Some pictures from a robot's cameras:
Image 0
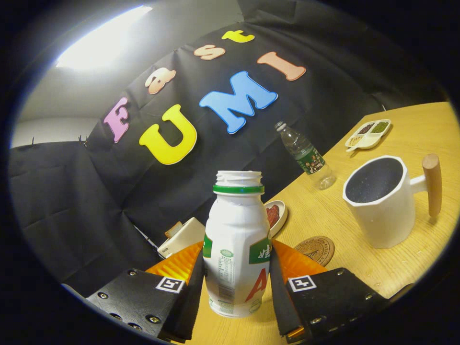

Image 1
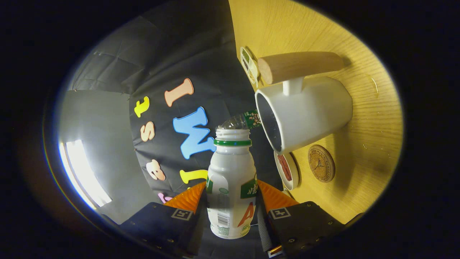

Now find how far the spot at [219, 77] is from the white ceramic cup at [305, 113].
The segment joining the white ceramic cup at [305, 113] and the spot at [219, 77] has a length of 0.871 meters.
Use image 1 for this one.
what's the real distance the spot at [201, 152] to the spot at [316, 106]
The spot at [201, 152] and the spot at [316, 106] sit about 0.819 meters from each other.
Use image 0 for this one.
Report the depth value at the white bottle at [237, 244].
The estimated depth of the white bottle at [237, 244] from the camera is 0.092 meters.
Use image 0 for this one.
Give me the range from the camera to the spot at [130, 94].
From the lens, the spot at [130, 94] is about 0.837 meters away.
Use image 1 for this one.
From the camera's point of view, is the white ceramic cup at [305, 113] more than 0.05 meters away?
yes
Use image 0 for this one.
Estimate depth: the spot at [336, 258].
The distance from the camera to the spot at [336, 258] is 0.135 meters.
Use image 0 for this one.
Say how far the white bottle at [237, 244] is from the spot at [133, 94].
The white bottle at [237, 244] and the spot at [133, 94] sit about 1.251 meters from each other.
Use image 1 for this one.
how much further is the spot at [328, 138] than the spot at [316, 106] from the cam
How much farther the spot at [328, 138] is than the spot at [316, 106] from the camera: 0.055 meters.
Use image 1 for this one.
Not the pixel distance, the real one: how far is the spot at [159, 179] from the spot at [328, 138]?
Measured point to point, the spot at [159, 179] and the spot at [328, 138] are 1.249 meters apart.
